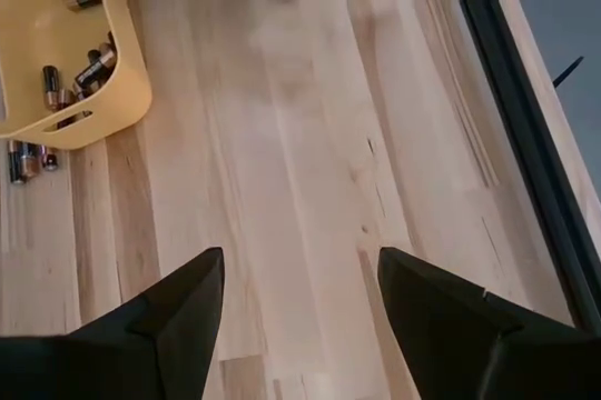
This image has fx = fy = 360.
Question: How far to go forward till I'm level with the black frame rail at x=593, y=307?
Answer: 11.4 centimetres.

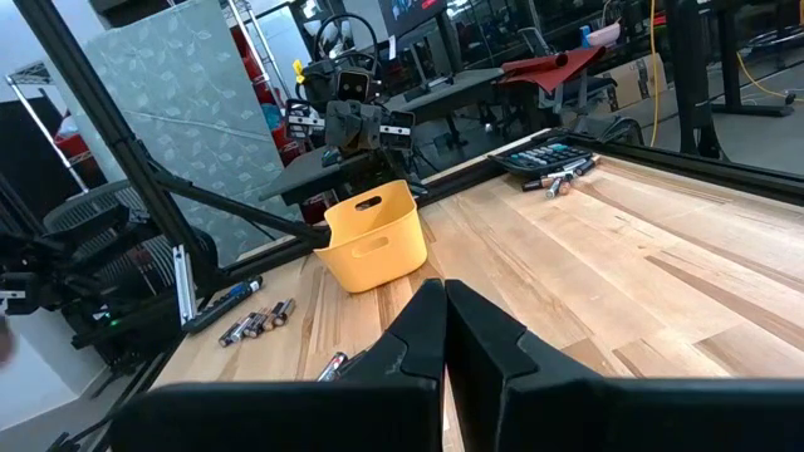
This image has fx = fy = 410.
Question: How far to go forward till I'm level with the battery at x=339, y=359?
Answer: 23.7 centimetres.

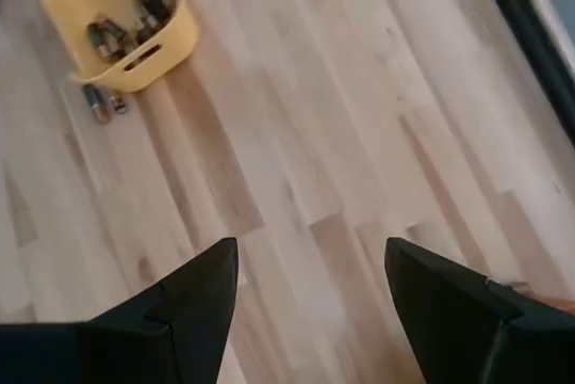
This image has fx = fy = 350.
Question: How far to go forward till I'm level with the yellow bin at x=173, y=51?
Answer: 31.0 centimetres.

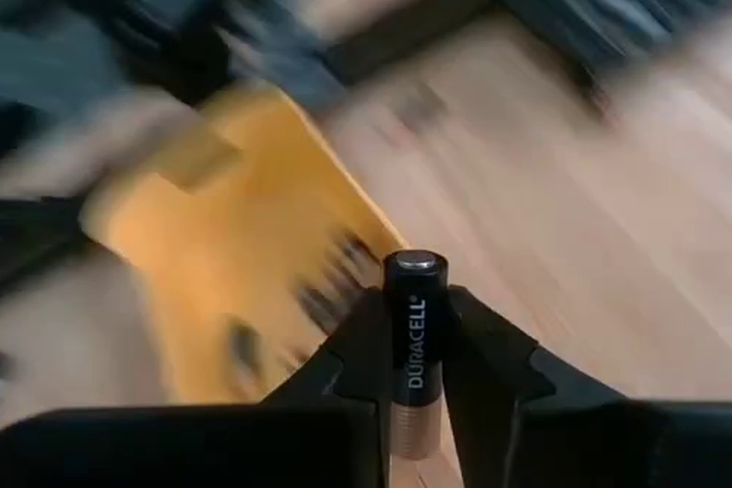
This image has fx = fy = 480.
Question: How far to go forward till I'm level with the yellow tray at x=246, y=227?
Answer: 20.1 centimetres.

